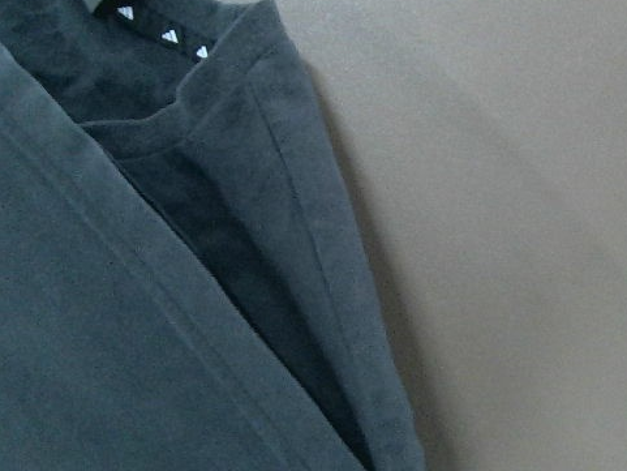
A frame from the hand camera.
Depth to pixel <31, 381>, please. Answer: 9.3 inches
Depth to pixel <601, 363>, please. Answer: 7.5 inches
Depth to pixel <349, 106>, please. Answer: 8.4 inches
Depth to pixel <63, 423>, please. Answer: 9.1 inches
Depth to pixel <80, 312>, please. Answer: 9.0 inches
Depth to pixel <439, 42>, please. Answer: 8.1 inches
